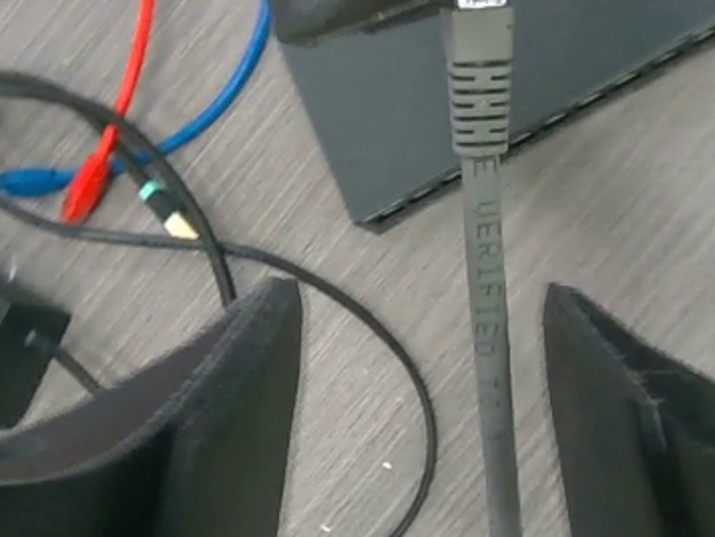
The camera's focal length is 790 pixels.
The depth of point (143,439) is 3.1 inches.
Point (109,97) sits 15.5 inches from the camera.
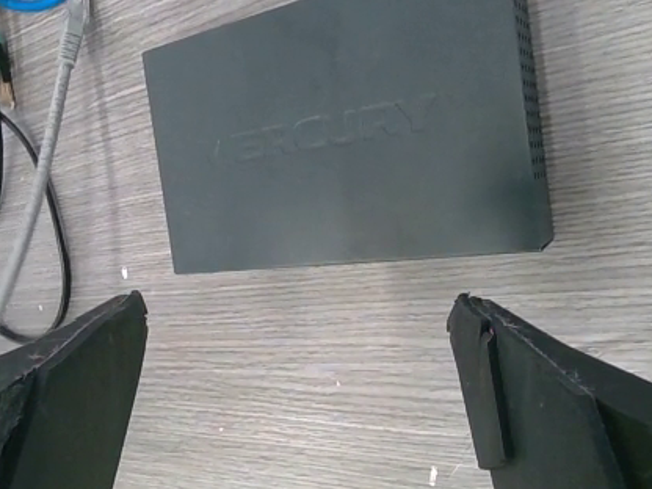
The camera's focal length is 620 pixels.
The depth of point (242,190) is 9.8 inches.
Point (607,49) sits 7.9 inches from the camera.
